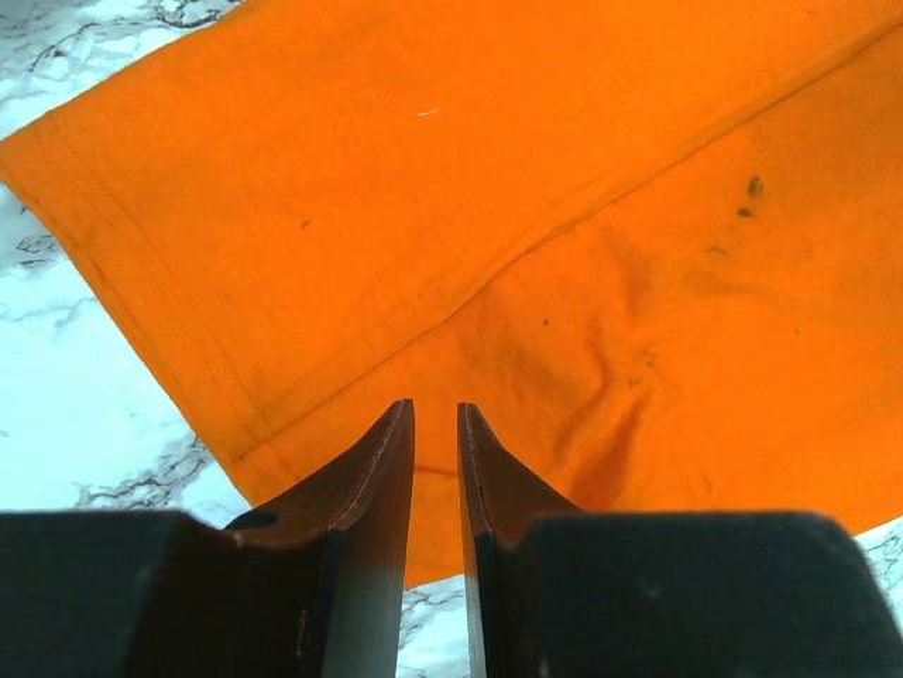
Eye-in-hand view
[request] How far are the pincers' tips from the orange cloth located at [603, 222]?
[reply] 10.8 cm
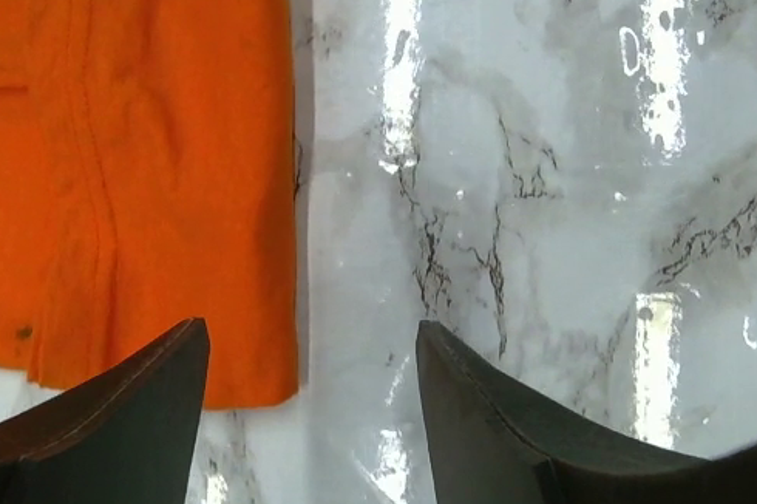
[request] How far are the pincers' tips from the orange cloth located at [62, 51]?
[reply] 14.3 cm
